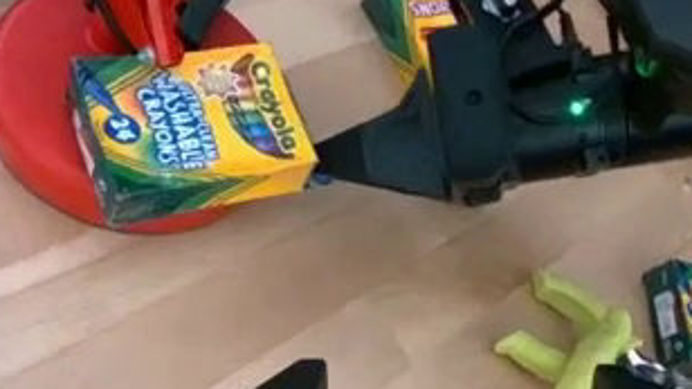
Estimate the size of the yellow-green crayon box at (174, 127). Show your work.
Physical span ≈ 10.2 cm
Endpoints: (79, 145), (293, 105)
Span in the image = sqrt((293 - 79)^2 + (145 - 105)^2) = 218 px
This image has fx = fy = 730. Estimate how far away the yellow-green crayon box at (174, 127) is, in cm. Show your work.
Distance from the camera = focal length * physical span / span in the image = 730 * 10.2 / 218 = 34.2 cm
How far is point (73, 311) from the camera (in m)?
0.330
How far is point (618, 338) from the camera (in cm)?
42.0
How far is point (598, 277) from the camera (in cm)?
48.6
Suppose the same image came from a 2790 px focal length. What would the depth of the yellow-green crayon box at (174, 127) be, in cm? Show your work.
Distance from the camera = focal length * physical span / span in the image = 2790 * 10.2 / 218 = 130.5 cm
